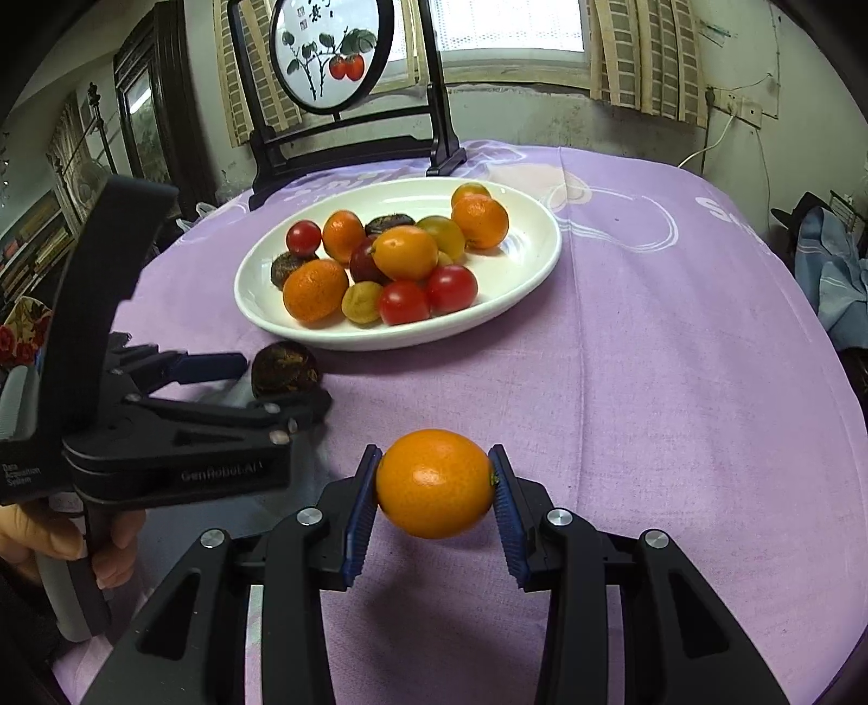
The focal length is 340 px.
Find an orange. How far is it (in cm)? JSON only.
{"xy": [435, 488], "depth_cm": 9.2}
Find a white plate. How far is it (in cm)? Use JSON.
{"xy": [508, 273], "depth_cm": 22.8}
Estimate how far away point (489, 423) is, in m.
0.157
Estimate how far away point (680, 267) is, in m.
0.212
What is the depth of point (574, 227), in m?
0.260
